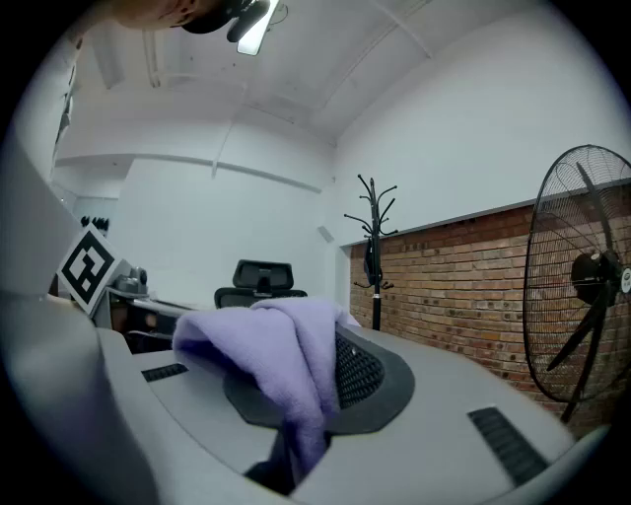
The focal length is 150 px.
Point (x=205, y=259) — depth, in feet? Answer: 3.7 ft.
Is the separation between the coat rack and the camera under 1 ft? (Y/N) Answer: N.
